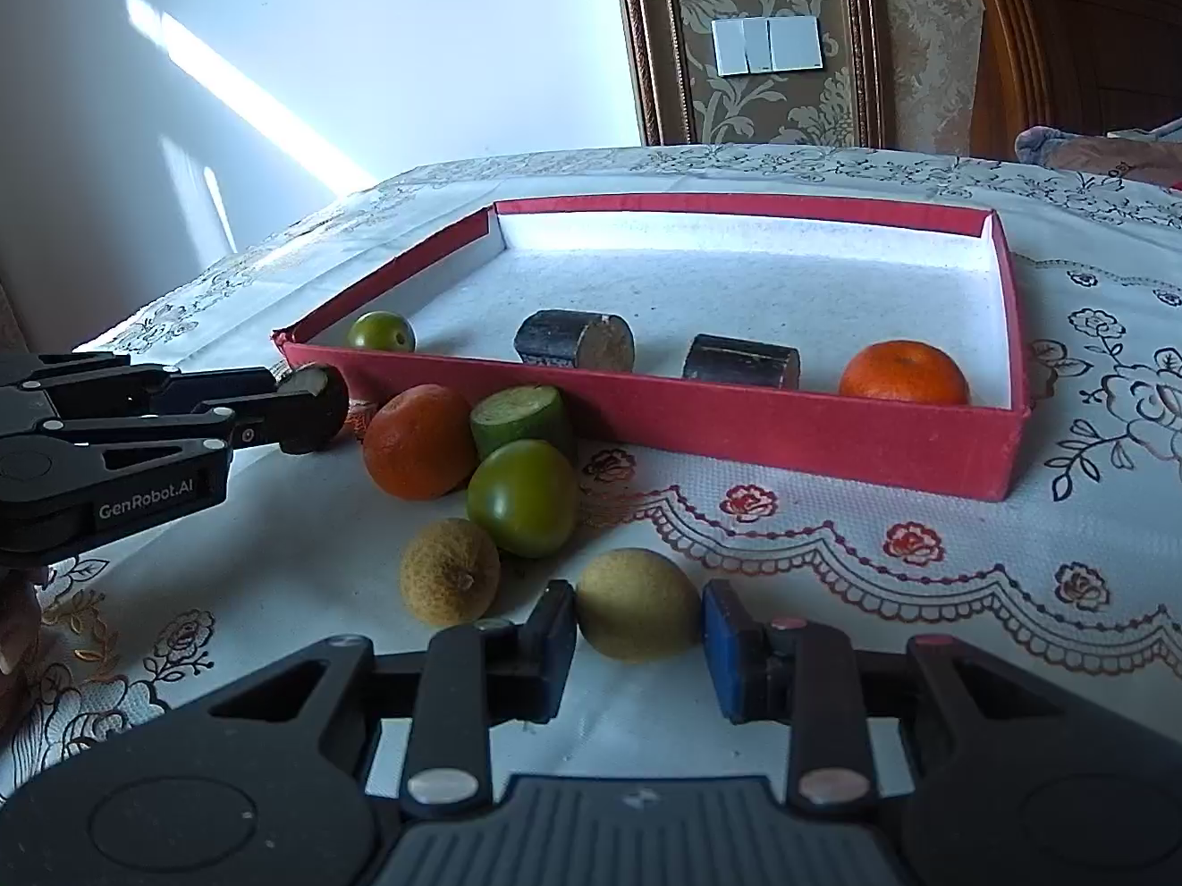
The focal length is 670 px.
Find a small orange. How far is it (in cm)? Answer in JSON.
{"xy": [422, 453], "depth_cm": 21.5}
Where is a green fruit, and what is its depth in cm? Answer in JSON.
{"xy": [521, 498], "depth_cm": 18.8}
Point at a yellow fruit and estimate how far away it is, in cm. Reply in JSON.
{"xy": [451, 562], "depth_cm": 17.4}
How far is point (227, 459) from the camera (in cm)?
17.6
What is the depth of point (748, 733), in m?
0.142
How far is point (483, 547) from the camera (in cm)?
17.9
